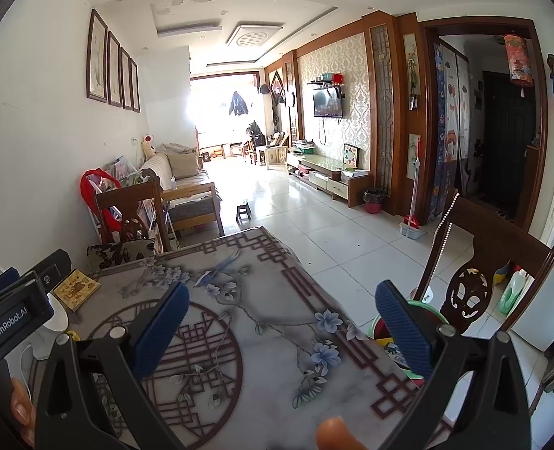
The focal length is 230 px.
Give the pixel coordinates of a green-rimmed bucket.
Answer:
(428, 306)

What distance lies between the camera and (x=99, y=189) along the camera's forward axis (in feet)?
3.153

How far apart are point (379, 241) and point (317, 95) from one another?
2.472 m

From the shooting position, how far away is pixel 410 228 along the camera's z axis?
196.4 centimetres

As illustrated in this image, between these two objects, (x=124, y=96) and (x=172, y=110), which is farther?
(x=172, y=110)

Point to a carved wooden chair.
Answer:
(482,267)

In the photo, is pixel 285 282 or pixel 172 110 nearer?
pixel 285 282

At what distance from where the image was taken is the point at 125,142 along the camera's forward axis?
1.890 metres

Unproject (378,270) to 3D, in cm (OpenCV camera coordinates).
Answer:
(79.2, 35.8, 165.2)

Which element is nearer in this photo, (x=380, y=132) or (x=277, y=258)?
(x=277, y=258)

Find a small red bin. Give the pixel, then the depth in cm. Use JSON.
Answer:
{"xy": [374, 202], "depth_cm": 242.8}

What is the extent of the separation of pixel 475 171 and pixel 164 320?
3.944m

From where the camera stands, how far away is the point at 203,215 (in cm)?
227.0

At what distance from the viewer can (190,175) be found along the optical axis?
3310mm

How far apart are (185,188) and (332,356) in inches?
81.01

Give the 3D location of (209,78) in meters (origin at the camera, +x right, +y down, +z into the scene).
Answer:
(-1.546, -3.291, 4.274)

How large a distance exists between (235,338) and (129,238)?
0.921 m

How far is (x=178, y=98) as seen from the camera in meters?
3.010

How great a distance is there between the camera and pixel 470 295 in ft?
1.542

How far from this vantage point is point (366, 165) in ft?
8.924
